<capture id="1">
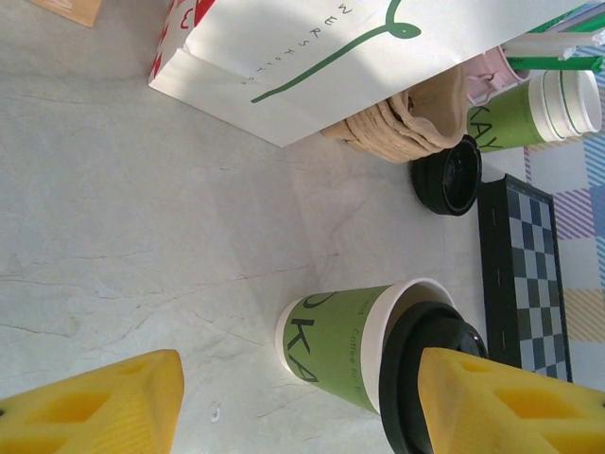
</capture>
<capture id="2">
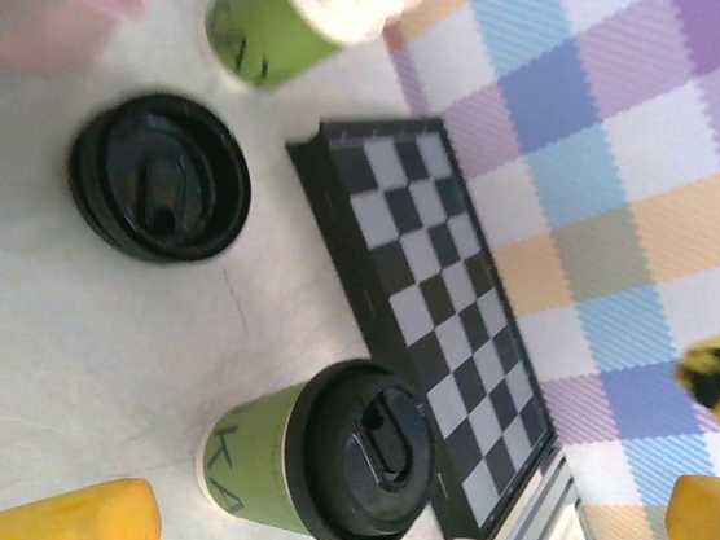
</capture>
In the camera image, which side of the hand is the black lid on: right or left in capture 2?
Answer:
left
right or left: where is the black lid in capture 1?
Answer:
right
